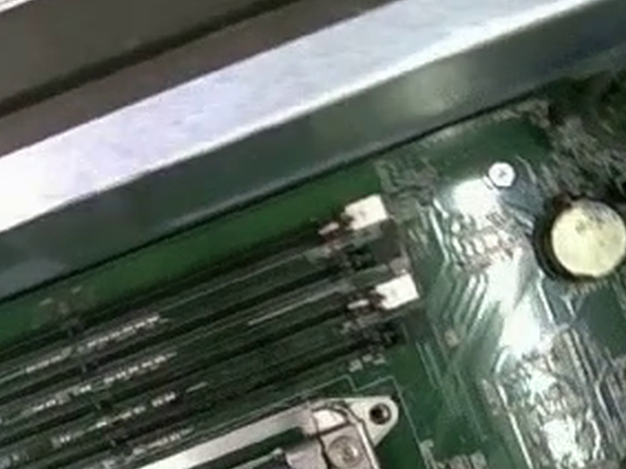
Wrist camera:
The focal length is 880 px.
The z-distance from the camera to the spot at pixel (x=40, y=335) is 220 mm.
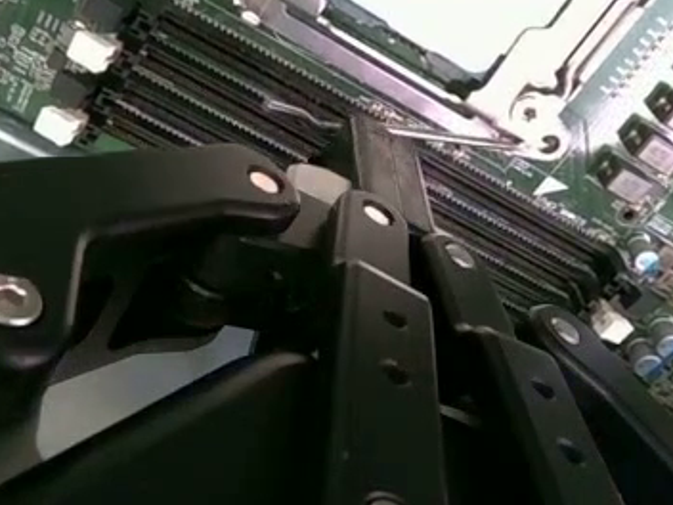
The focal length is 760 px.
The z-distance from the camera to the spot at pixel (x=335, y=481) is 68 mm.
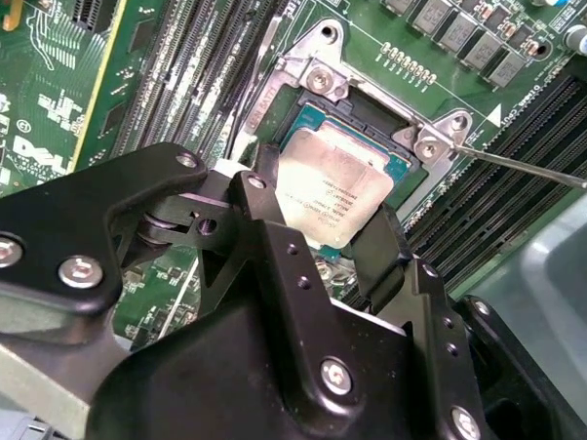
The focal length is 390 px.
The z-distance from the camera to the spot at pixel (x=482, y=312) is 117 mm.
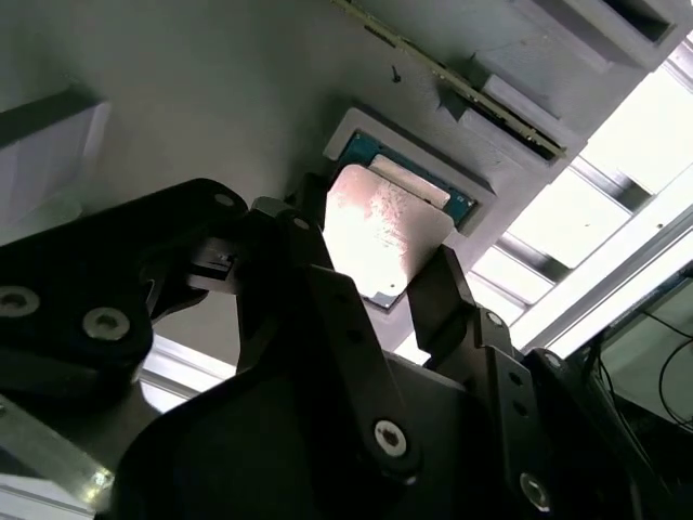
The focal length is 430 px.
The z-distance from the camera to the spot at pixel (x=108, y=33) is 128 mm.
